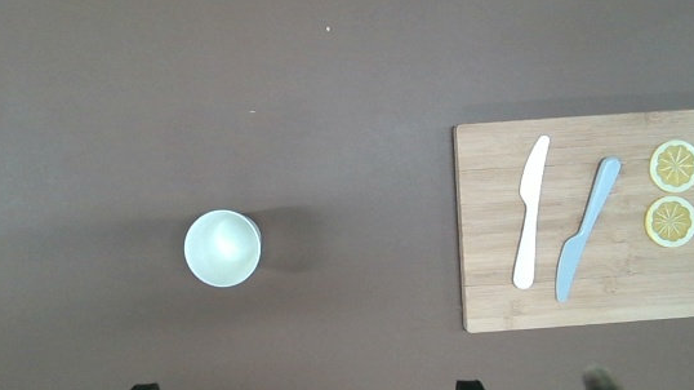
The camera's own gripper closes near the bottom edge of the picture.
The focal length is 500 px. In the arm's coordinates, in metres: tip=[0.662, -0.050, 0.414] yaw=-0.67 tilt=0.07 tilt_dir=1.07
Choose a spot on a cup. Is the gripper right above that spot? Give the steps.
Cup: at (222, 247)
Spot straight below the gripper: (333, 242)
Gap right in the picture ≈ -0.123 m
Gap up in the picture ≈ -0.001 m
Picture right, in the arm's axes = (cos(yaw), sin(yaw)) = (cos(-0.67), sin(-0.67)) = (0.784, -0.621)
Picture up, in the arm's axes = (-sin(yaw), cos(yaw)) = (0.621, 0.784)
Move = gap right * picture right + gap up * picture up = -0.123 * (0.784, -0.621) + (-0.001) * (0.621, 0.784) = (-0.097, 0.076) m
New position = tip + move = (0.662, -0.050) + (-0.097, 0.076) = (0.565, 0.026) m
Distance to move = sqrt((-0.097)^2 + 0.076^2) = 0.123 m
Lined up (within 0.02 m)? 0.123 >= 0.02, so no
